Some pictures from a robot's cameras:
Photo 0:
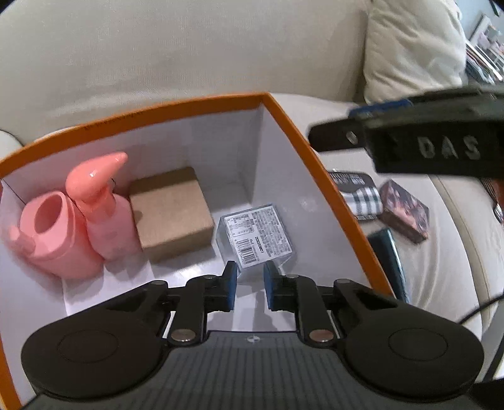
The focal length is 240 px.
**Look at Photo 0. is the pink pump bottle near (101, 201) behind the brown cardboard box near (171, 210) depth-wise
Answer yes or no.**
no

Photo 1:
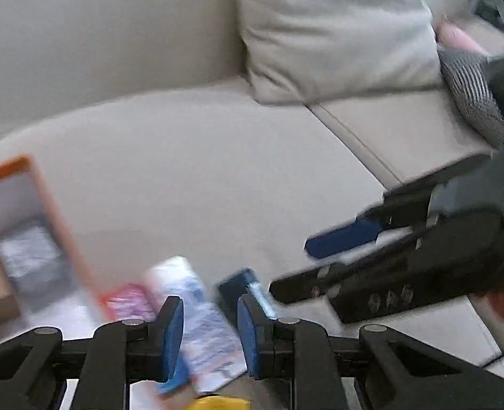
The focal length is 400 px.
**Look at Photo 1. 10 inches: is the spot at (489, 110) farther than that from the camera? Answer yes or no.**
yes

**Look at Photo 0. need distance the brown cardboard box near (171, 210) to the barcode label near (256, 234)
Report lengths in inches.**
around 2.3 inches

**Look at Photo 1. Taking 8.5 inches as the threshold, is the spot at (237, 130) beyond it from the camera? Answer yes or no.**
yes

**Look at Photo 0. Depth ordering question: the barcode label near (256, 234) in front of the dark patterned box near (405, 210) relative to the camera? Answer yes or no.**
yes

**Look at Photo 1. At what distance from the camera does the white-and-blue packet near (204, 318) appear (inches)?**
around 11.3 inches

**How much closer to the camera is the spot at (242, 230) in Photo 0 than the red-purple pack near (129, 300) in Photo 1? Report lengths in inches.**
5.2 inches

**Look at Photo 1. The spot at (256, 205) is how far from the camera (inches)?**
around 15.9 inches

